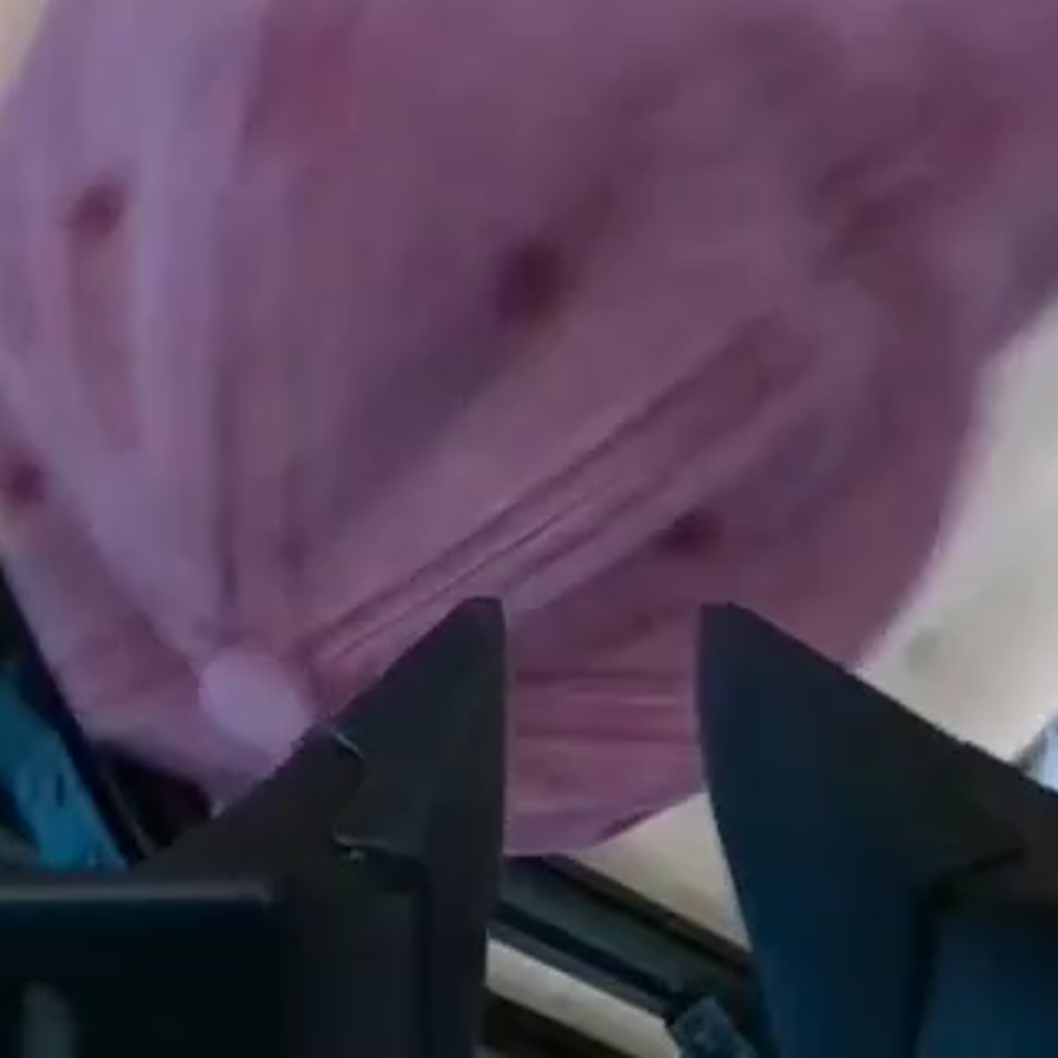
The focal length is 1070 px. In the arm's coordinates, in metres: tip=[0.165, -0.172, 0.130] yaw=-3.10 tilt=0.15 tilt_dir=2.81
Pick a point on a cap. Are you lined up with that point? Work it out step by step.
Cap: at (550, 299)
Where the gripper would land: (557, 496)
Gap right in the image ~ 0.000 m
Gap up in the image ~ 0.026 m
Image right, in the arm's axes = (cos(yaw), sin(yaw)) = (cos(-3.10), sin(-3.10)) = (-0.999, -0.042)
Image up, in the arm's axes = (-sin(yaw), cos(yaw)) = (0.042, -0.999)
Move = gap right * image right + gap up * image up = 0.000 * (-0.999, -0.042) + 0.026 * (0.042, -0.999) = (0.001, -0.026) m
Goal = tip + move = (0.165, -0.172) + (0.001, -0.026) = (0.166, -0.198) m
Distance to move = sqrt(0.001**2 + (-0.026)**2) = 0.026 m
Lined up (within 0.02 m)? 0.026 >= 0.02, so no
